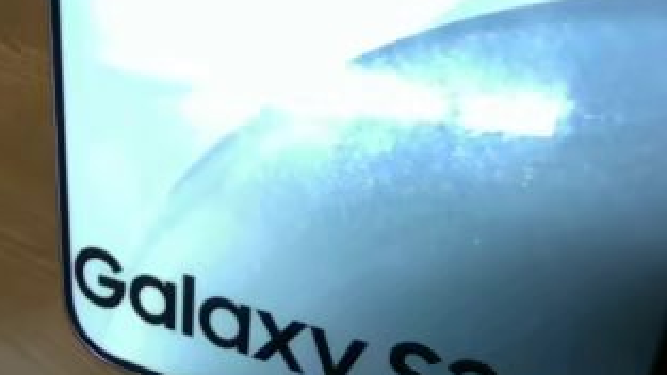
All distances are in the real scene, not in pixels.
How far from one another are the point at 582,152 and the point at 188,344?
0.052 m

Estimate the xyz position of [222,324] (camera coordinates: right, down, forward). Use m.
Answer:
(-0.014, 0.017, 0.084)

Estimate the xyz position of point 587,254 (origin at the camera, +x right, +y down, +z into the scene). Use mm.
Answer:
(24, 6, 68)

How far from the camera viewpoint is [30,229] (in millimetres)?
597

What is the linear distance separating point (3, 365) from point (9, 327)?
3.3 centimetres

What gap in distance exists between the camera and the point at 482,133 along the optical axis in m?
0.069

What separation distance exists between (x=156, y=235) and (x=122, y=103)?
1.7 cm

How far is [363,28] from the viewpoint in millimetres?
70

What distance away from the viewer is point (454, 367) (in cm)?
7.5

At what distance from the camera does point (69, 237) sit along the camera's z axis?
0.091 meters

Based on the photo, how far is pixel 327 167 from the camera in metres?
0.075

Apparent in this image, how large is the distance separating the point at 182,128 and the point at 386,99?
0.025 metres

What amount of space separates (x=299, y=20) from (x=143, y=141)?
25mm

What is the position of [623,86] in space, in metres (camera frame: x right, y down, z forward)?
(0.025, -0.009, 0.064)

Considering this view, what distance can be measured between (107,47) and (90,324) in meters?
0.038

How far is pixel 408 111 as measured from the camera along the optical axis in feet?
0.231

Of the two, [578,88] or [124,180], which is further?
[124,180]

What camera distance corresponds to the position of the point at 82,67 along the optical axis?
0.276 ft

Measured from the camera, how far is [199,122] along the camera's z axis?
0.261 ft
